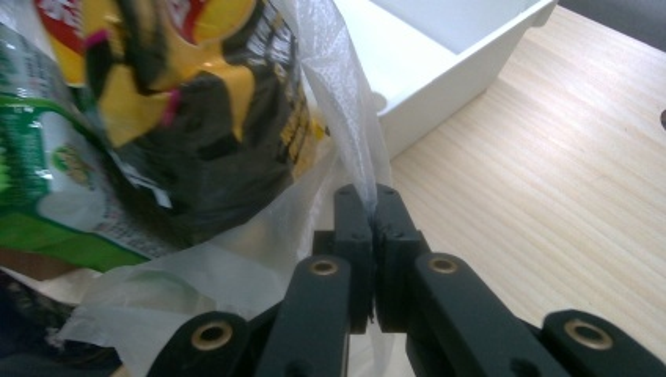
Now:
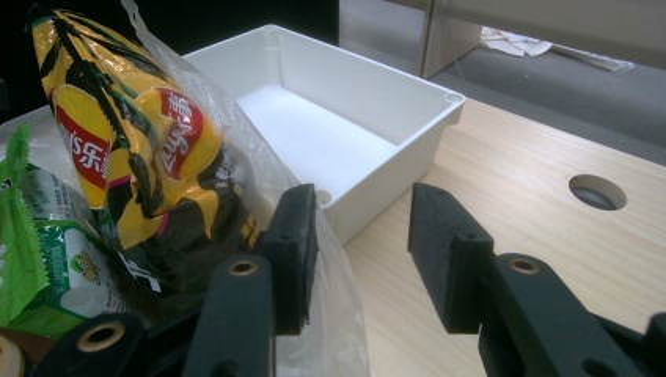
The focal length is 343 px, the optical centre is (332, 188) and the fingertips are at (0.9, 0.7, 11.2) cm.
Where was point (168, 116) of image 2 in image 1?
out of view
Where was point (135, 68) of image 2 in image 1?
out of view
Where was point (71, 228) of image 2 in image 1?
[49, 111]
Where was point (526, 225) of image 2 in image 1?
[603, 161]
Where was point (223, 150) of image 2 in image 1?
[260, 8]
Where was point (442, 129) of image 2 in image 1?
[520, 34]
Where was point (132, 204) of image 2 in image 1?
[119, 72]
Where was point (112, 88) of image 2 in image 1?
out of view
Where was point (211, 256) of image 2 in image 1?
[240, 167]
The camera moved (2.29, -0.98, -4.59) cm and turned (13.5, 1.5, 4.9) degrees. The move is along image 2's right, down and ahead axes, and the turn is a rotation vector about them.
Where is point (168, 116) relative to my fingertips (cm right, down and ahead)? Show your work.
In image 1: out of view, so can't triangulate
Depth ≈ 13.8 cm
Right of the camera = (x − centre x) × depth / focal length = (168 − 332) × 13.8 / 343 = -6.6 cm
Down from the camera = (y − centre y) × depth / focal length = (116 − 188) × 13.8 / 343 = -2.9 cm
From the fingertips = (right, down, depth) − fingertips = (-6.6, -2.9, 13.8) − (0.9, 0.7, 11.2) = (-7.5, -3.6, 2.6) cm
Between the fingers? no
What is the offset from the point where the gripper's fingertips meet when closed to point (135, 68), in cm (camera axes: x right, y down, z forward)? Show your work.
In image 1: out of view, so can't triangulate
Depth ≈ 14.4 cm
Right of the camera = (x − centre x) × depth / focal length = (135 − 332) × 14.4 / 343 = -8.3 cm
Down from the camera = (y − centre y) × depth / focal length = (68 − 188) × 14.4 / 343 = -5.0 cm
From the fingertips = (right, down, depth) − fingertips = (-8.3, -5.0, 14.4) − (0.9, 0.7, 11.2) = (-9.2, -5.7, 3.2) cm
Between the fingers? no
